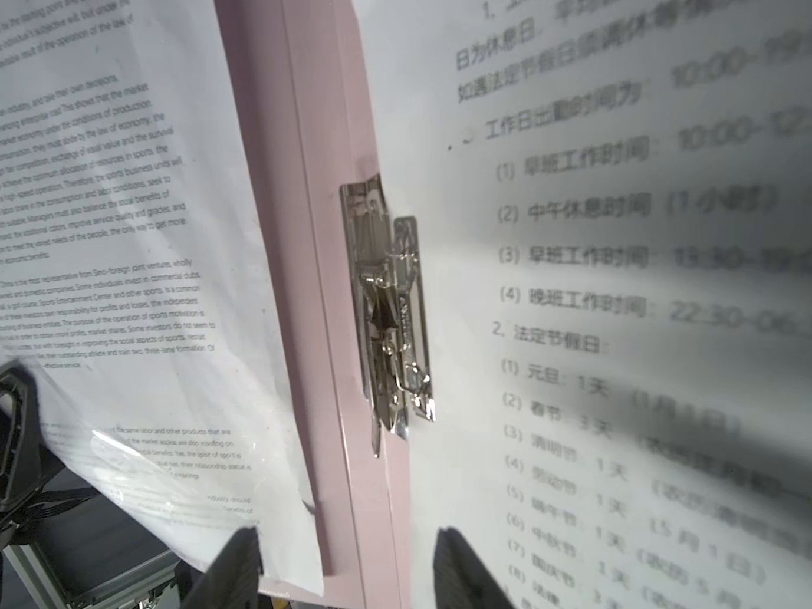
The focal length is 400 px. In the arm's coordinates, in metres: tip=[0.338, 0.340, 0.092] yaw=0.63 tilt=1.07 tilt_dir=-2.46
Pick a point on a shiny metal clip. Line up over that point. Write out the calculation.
Shiny metal clip: pixel (393, 309)
Going straight down, the gripper lands at: (527, 446)
Offset right in the image ≈ -0.057 m
Offset up in the image ≈ 0.020 m
Image right, in the arm's axes = (cos(yaw), sin(yaw)) = (cos(0.63), sin(0.63)) = (0.808, 0.589)
Image up, in the arm's axes = (-sin(yaw), cos(yaw)) = (-0.589, 0.808)
Move = offset right · image right + offset up · image up = -0.057 · (0.808, 0.589) + 0.020 · (-0.589, 0.808) = (-0.058, -0.017) m
Target = tip + move = (0.338, 0.340) + (-0.058, -0.017) = (0.280, 0.323) m
Distance to move = √((-0.058)² + (-0.017)²) = 0.060 m
Lined up before the move (within 0.02 m)? 0.060 ≥ 0.02, so no
